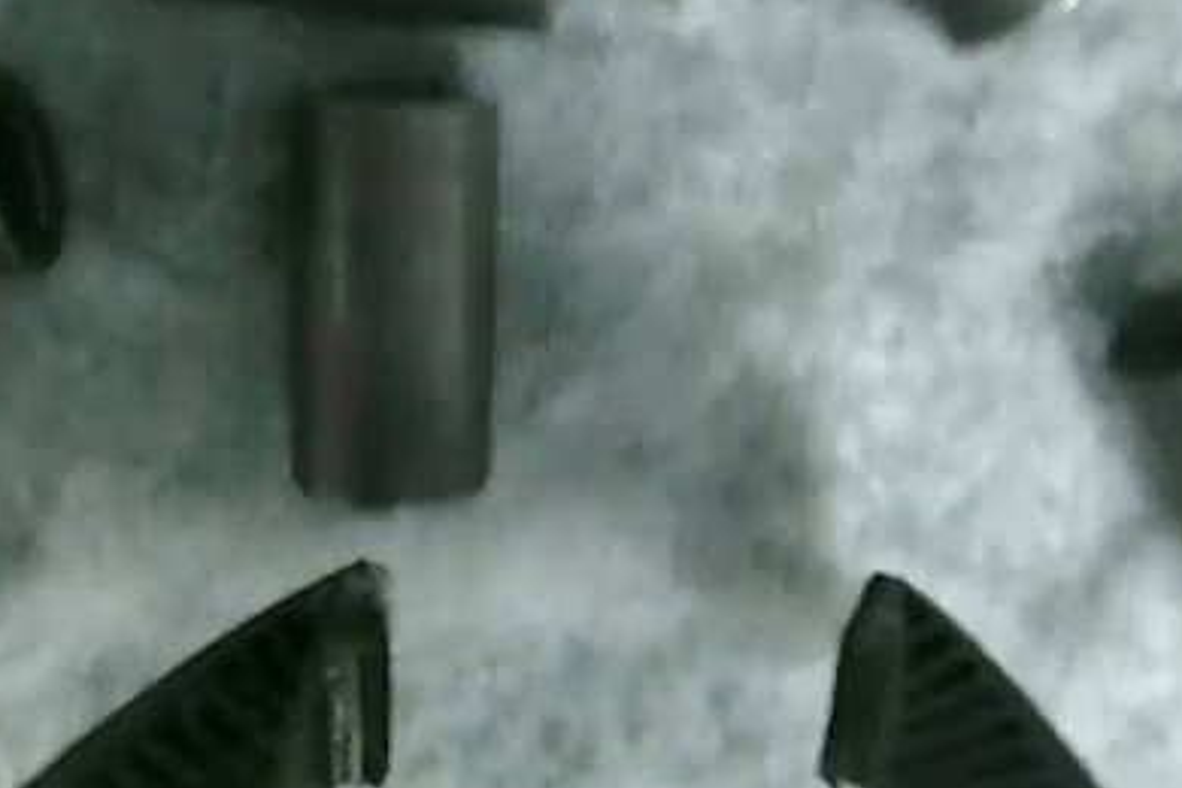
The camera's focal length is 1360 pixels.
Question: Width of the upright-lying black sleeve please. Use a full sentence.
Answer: The real-world width of the upright-lying black sleeve is close to 0.7 inches.

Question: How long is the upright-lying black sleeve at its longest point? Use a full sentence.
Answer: The overall length of the upright-lying black sleeve works out to 1.4 inches.

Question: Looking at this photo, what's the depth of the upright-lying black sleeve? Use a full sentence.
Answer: The photo places the upright-lying black sleeve at a depth of 4.6 inches.

